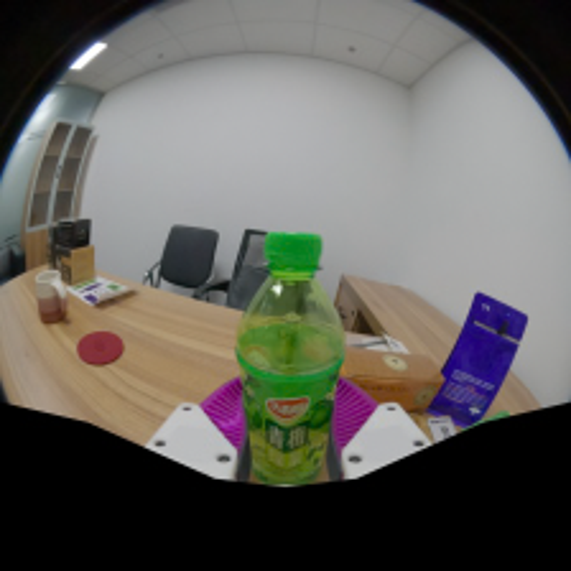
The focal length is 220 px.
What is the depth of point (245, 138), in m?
1.30
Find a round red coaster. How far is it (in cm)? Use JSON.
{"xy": [103, 347], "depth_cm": 23.2}
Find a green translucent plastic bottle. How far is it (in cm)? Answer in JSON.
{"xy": [289, 358], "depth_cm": 8.7}
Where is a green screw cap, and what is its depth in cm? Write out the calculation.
Pixel: (294, 253)
Edge pixels: (293, 233), (293, 274)
Size in pixels = 274 - 233 = 41 px
Physical size ≈ 1.7 cm
Depth = focal length × physical size / size in pixels = 220 × 1.7 / 41 = 9.1 cm
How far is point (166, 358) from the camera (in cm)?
27.6
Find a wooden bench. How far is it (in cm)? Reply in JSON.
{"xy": [159, 337], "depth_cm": 31.7}
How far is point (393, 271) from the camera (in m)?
1.41
